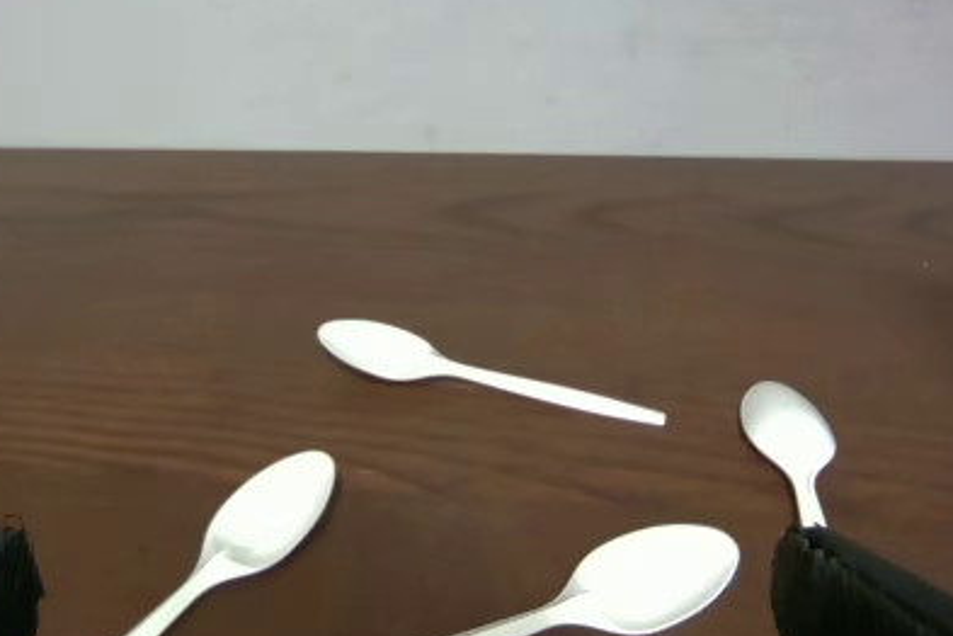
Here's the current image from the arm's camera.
<question>How much lateral travel brings the tool tip in line with the white plastic spoon seen at (x=658, y=571)? No need to be exact. Write numbers in words.</question>
<answer>Four inches right.</answer>
<question>If we only count the gripper's forward direction, how far is the white plastic spoon seen at (x=658, y=571) from the fingertips? No need to be exact. Write numbers in words.</question>
<answer>Five inches.</answer>
<question>how about the white plastic spoon seen at (x=658, y=571), up or down from the gripper axis in the gripper cam?</question>
<answer>Down.</answer>
